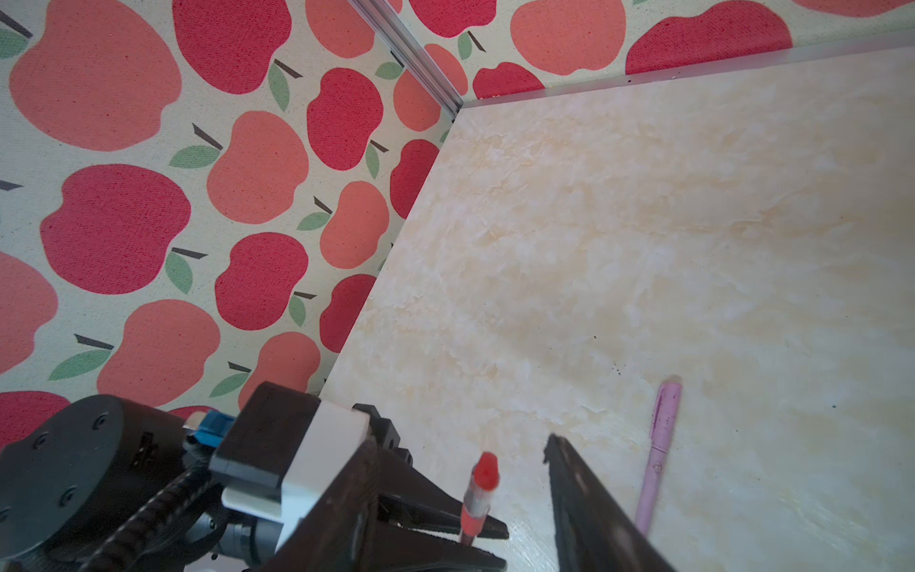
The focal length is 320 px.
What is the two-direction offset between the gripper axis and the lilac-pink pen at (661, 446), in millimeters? right by 182 millimeters / down by 174 millimeters
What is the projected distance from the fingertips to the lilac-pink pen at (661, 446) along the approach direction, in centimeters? 12.7 centimeters
